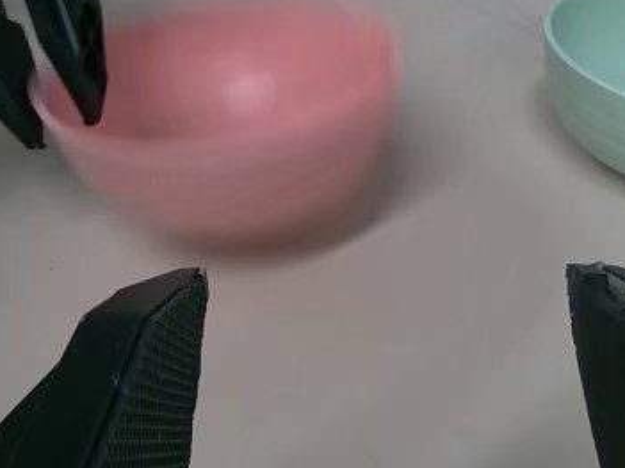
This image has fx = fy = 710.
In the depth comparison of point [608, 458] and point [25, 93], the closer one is point [608, 458].
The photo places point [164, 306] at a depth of 0.081 metres.
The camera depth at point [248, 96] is 0.301 metres.
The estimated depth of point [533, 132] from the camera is 0.332 metres.
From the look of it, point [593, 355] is 0.093 metres from the camera.
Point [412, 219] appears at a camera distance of 0.280 metres.
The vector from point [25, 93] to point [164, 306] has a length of 0.202 metres.
